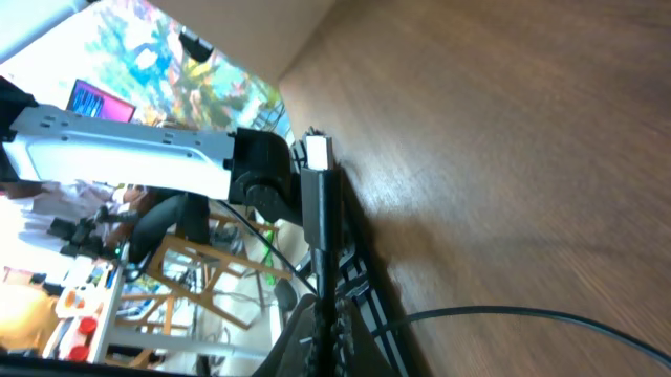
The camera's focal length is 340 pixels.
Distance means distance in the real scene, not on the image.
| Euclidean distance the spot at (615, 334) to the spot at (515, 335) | 6.1 centimetres. |
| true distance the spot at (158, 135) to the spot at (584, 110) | 39.6 centimetres. |
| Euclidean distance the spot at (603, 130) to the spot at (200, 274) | 266.5 centimetres. |
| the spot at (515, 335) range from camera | 25.4 centimetres. |
